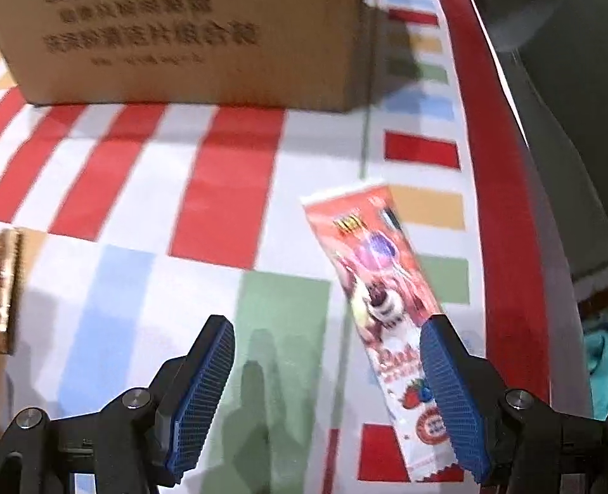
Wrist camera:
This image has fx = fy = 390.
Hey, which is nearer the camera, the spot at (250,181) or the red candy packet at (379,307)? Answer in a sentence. Looking at the spot at (250,181) and the red candy packet at (379,307), what sits nearer the lens is the red candy packet at (379,307).
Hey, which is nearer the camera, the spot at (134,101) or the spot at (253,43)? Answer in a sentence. Looking at the spot at (134,101) and the spot at (253,43), what sits nearer the lens is the spot at (253,43).
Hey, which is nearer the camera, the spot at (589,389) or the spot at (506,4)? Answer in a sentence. Looking at the spot at (589,389) and the spot at (506,4), what sits nearer the lens is the spot at (589,389).
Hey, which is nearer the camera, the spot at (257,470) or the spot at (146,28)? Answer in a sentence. Looking at the spot at (257,470) and the spot at (146,28), what sits nearer the lens is the spot at (257,470).
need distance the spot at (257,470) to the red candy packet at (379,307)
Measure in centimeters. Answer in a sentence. Between the spot at (257,470) and the red candy packet at (379,307), the distance is 7.9 cm.
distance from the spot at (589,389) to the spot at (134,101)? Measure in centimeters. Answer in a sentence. Taking depth into account, the spot at (589,389) and the spot at (134,101) are 29.0 cm apart.
